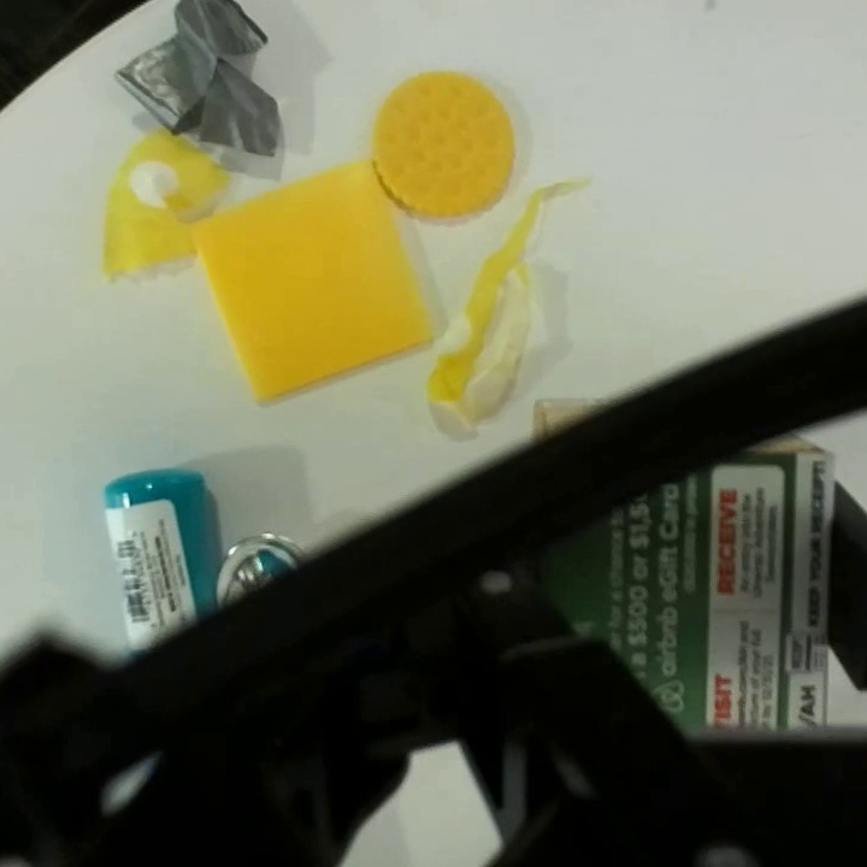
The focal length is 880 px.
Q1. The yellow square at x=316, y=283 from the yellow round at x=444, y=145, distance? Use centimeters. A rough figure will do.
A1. 6 cm.

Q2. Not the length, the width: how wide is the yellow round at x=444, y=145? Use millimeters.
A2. 48 mm.

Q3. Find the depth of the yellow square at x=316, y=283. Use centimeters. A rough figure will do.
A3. 30 cm.

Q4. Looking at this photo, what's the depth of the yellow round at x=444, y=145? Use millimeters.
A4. 296 mm.

